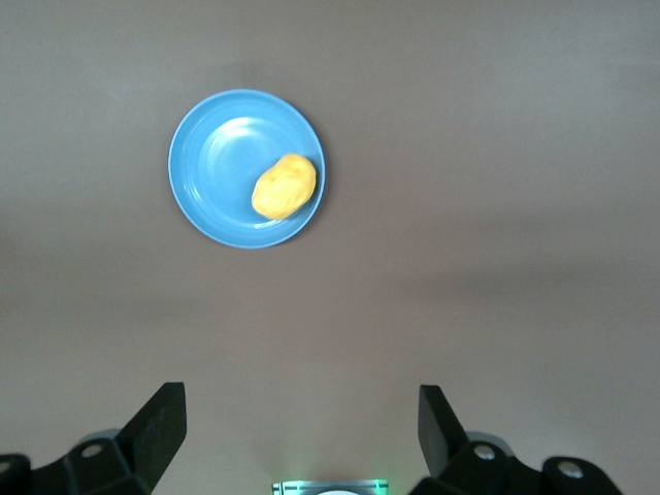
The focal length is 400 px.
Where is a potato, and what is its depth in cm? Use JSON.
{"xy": [285, 186], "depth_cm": 48.3}
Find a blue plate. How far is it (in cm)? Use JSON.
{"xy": [237, 133], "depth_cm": 51.2}
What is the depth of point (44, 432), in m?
0.646
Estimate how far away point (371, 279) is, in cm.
56.7
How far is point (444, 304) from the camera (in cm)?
57.5
